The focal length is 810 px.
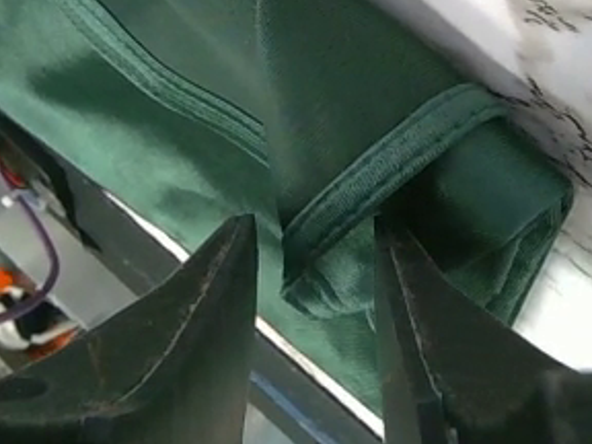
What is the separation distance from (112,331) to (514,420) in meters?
0.064

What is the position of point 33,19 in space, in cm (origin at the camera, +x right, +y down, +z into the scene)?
(-8.3, -6.5, 25.6)

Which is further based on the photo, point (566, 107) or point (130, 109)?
point (130, 109)

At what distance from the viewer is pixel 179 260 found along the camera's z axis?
0.399 m

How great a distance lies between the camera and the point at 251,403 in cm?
50.5

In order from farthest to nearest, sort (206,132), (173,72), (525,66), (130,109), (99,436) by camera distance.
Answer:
(130,109) > (206,132) > (173,72) > (525,66) > (99,436)

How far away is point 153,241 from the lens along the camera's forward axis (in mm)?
411

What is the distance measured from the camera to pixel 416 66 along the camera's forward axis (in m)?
0.130

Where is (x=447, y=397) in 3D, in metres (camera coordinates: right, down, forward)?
(0.013, 0.015, 0.072)

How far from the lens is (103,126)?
0.876 feet

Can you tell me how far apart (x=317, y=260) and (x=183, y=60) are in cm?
7.7

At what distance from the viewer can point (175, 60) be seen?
0.653ft

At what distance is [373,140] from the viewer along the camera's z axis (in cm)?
12.9

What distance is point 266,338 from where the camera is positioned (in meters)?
0.381

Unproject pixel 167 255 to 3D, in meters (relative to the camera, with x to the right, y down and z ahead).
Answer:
(-0.063, 0.016, 0.411)

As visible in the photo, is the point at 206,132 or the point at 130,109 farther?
the point at 130,109

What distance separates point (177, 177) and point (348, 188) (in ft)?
0.426

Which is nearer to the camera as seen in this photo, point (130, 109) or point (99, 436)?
point (99, 436)

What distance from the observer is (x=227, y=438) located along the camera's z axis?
0.371ft

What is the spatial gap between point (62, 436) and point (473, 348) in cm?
4.8

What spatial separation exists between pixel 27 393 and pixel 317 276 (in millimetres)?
84

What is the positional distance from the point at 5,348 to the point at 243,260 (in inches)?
90.13

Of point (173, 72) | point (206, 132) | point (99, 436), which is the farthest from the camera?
point (206, 132)
